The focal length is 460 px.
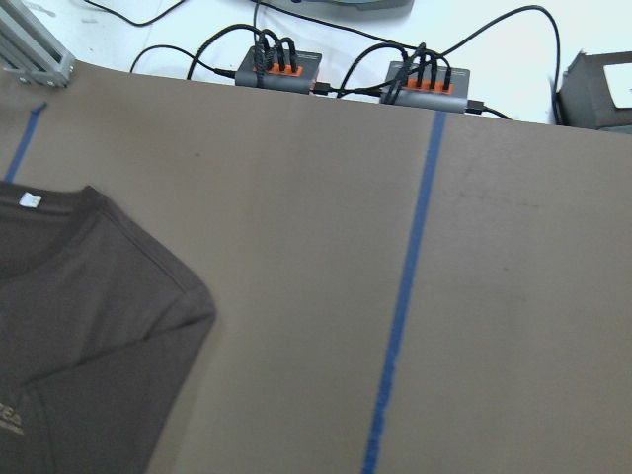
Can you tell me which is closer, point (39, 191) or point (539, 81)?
point (39, 191)

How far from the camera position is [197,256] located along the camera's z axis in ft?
1.335

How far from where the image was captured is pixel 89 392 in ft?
1.258

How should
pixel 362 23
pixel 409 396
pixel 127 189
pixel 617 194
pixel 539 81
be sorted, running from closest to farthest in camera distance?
pixel 409 396 < pixel 617 194 < pixel 127 189 < pixel 539 81 < pixel 362 23

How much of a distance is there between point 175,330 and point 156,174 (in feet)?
0.492

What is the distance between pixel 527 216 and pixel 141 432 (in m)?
0.363

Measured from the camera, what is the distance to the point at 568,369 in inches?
13.61

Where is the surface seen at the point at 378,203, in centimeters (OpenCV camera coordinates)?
(5.4, -2.8, 40.0)

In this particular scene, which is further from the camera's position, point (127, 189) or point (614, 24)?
point (614, 24)

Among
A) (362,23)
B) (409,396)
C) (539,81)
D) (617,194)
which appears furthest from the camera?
(362,23)

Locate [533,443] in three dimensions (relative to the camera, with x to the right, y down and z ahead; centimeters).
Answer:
(15.9, 15.3, 33.4)

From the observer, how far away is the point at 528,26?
54.2 cm

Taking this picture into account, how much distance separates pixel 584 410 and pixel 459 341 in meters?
0.100

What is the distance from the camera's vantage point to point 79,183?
17.43 inches

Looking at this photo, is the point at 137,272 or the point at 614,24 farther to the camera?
the point at 614,24

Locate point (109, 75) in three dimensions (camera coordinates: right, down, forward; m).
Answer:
(-0.216, -0.166, 0.473)

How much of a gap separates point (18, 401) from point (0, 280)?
11.2 centimetres

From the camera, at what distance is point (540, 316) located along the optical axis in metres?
0.359

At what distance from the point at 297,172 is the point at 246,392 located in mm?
195

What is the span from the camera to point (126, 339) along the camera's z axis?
1.288 feet

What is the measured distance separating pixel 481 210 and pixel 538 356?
124 mm

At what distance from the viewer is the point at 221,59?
576mm

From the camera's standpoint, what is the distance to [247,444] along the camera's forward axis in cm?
35.7
